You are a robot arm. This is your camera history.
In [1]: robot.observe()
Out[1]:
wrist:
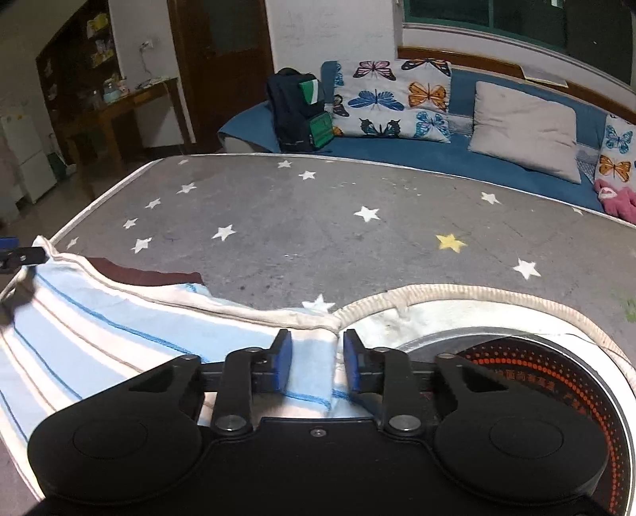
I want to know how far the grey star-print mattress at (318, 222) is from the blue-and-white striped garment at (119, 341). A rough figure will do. Close to 199 millimeters.
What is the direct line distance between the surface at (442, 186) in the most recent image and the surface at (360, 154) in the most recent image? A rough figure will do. Close to 933 millimeters.
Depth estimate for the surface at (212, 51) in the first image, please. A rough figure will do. I'd say 1845 millimeters.
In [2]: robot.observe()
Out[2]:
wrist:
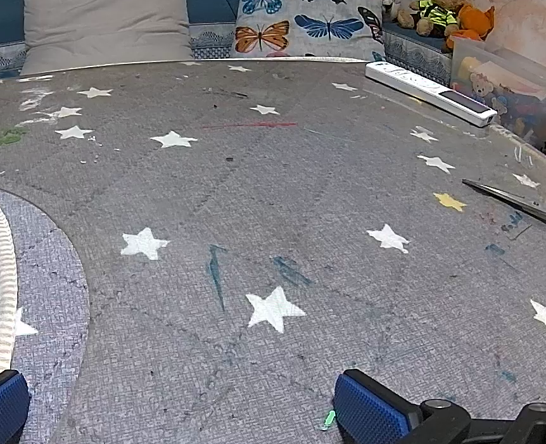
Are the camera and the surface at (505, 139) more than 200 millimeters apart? Yes.
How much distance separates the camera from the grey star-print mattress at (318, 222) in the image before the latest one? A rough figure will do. The grey star-print mattress at (318, 222) in the image before the latest one sits about 274 millimeters away.
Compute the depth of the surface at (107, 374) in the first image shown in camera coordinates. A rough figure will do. It's about 156 millimeters away.
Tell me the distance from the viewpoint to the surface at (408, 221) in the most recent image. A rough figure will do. Around 251 millimeters.
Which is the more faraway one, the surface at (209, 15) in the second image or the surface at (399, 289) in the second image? The farther one is the surface at (209, 15) in the second image.
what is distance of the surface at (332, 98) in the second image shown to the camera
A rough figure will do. Approximately 422 millimeters.
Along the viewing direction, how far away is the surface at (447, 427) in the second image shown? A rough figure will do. The depth is 79 millimeters.
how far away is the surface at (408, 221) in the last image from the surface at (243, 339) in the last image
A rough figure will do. Straight line: 128 millimeters.
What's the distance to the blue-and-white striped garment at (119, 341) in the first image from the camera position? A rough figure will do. About 178 millimeters.
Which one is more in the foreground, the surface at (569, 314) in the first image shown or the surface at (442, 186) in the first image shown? Pretty sure it's the surface at (569, 314) in the first image shown.
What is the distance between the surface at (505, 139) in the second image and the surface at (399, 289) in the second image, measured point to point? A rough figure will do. roughly 288 millimeters
